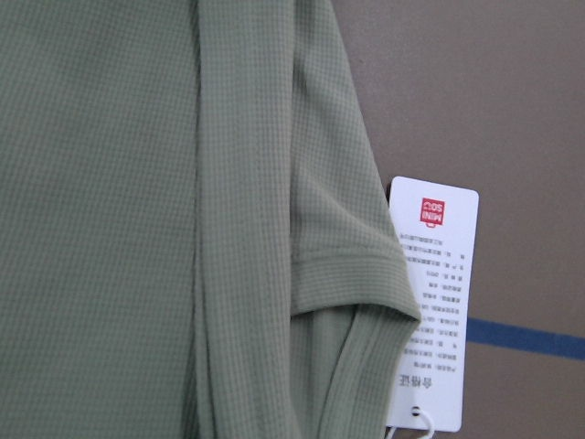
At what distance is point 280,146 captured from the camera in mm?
167

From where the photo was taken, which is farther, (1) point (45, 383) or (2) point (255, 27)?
(2) point (255, 27)

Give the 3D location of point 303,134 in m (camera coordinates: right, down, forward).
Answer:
(0.004, -0.035, 0.177)

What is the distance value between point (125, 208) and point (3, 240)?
41mm

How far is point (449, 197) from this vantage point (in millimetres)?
186

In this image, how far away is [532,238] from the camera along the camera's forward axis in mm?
192

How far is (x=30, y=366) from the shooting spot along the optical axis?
5.50 inches

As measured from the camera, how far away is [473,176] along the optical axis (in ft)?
0.628

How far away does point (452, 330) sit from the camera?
0.581 ft

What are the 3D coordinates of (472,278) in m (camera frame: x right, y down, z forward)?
(0.077, 0.026, 0.183)

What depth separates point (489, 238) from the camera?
0.617ft

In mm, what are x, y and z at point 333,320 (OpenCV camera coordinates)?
(15, 39, 163)

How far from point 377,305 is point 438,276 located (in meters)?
0.032

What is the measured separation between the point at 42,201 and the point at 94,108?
0.039 meters

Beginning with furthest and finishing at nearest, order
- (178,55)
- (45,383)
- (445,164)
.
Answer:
(445,164), (178,55), (45,383)

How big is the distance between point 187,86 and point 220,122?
0.020 meters

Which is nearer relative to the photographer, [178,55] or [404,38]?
[178,55]

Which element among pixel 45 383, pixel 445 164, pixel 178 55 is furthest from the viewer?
pixel 445 164

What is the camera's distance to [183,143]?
16.3 cm

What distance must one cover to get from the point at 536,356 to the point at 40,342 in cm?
19.6

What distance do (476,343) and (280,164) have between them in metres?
0.112

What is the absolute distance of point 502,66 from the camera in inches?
8.06
